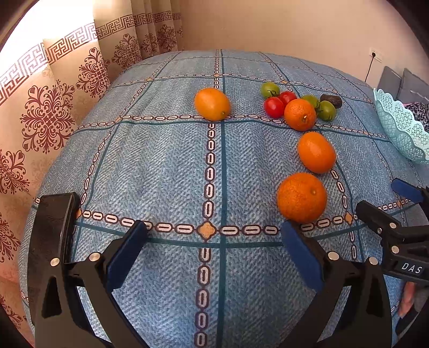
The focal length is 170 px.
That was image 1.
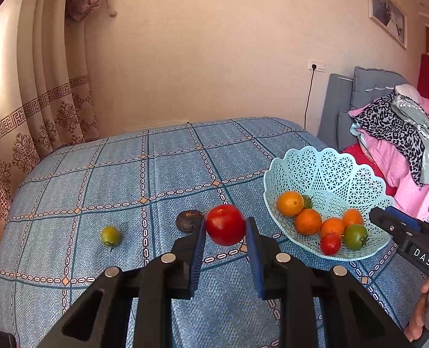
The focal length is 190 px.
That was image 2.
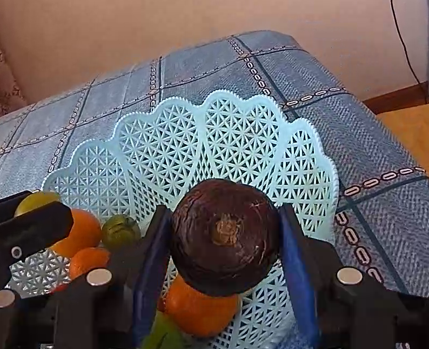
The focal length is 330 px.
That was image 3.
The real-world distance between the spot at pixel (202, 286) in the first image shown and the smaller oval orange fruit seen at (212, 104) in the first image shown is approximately 165 millimeters.
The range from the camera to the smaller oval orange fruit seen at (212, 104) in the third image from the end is 163 millimeters.
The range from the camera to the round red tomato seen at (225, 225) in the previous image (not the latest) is 119 millimeters.
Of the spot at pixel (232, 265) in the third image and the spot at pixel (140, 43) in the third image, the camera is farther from the spot at pixel (140, 43) in the third image.
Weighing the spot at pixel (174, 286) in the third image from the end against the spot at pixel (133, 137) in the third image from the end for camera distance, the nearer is the spot at pixel (174, 286) in the third image from the end.
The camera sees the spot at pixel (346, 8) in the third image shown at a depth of 1086 millimeters.
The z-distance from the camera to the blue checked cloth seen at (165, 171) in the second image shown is 349 millimeters.
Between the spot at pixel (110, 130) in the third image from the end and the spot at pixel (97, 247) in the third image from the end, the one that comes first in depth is the spot at pixel (97, 247) in the third image from the end.
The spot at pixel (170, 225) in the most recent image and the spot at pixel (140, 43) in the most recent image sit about 1122 millimeters from each other.
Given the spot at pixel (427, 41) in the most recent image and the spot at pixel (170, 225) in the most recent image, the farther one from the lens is the spot at pixel (427, 41) in the most recent image.
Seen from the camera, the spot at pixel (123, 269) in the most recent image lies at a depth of 89 millimeters.
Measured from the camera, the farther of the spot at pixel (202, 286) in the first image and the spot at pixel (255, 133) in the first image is the spot at pixel (255, 133) in the first image.
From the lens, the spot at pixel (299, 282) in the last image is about 87 millimeters away.
